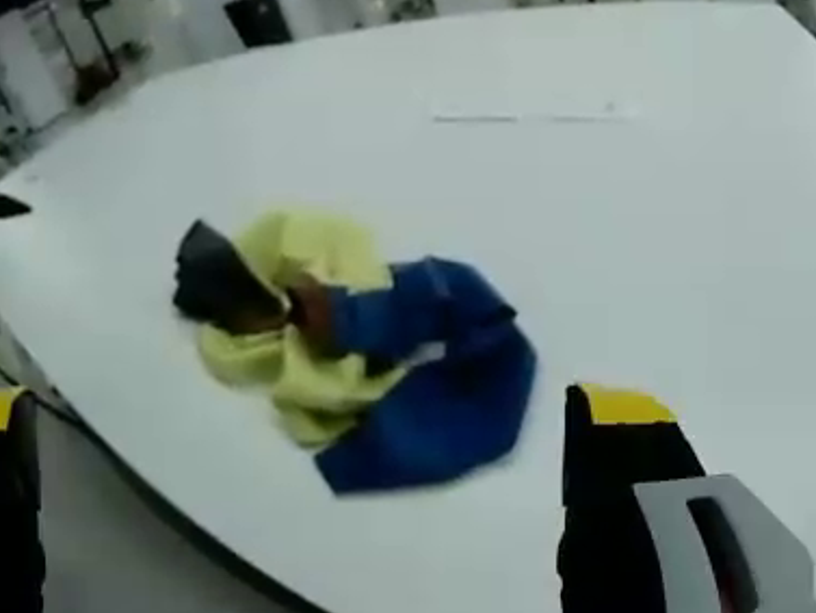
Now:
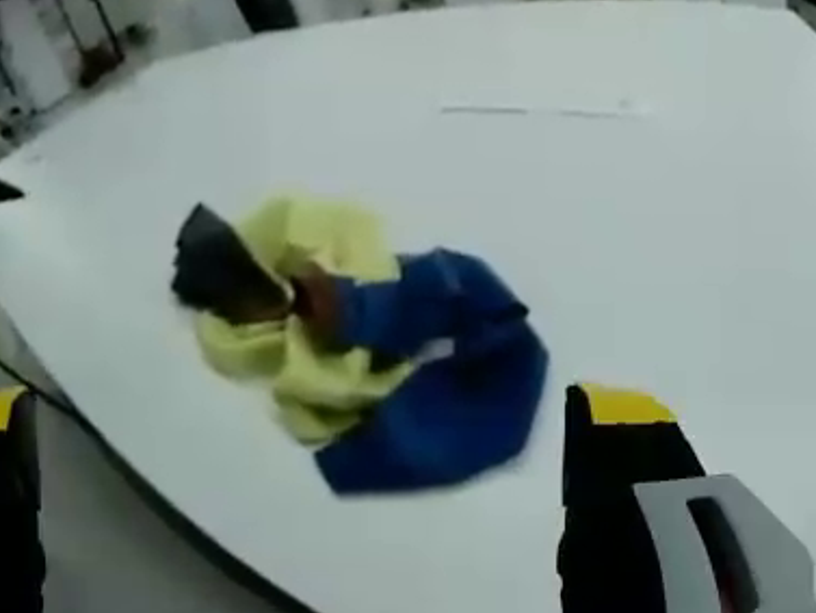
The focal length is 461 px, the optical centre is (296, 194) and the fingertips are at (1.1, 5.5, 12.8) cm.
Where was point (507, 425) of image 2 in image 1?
[497, 424]
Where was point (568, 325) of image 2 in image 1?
[560, 326]
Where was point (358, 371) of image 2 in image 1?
[353, 376]
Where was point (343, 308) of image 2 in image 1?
[336, 316]
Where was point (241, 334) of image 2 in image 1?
[240, 344]
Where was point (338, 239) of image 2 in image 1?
[331, 250]
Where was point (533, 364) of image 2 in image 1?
[522, 365]
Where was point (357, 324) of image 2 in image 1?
[351, 331]
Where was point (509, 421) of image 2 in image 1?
[499, 420]
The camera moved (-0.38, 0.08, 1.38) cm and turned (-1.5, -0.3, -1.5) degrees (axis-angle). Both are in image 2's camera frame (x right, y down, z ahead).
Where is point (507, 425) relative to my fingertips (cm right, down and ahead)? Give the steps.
Same point in image 1: (497, 424)
Lens distortion: too large to triangulate
Depth ≈ 22.5 cm
Right of the camera ≈ 12.3 cm
Down from the camera ≈ 13.5 cm
Offset = (right, down, depth) - fingertips = (12.3, 13.5, 22.5) - (1.1, 5.5, 12.8) = (11.2, 8.0, 9.7) cm
Between the fingers? no
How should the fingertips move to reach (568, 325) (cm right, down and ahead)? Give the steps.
Same point in image 1: (560, 326)
Lens distortion: too large to triangulate
Depth ≈ 27.7 cm
Right of the camera ≈ 19.3 cm
Down from the camera ≈ 9.3 cm
Offset = (right, down, depth) - fingertips = (19.3, 9.3, 27.7) - (1.1, 5.5, 12.8) = (18.2, 3.8, 14.9) cm
Between the fingers? no
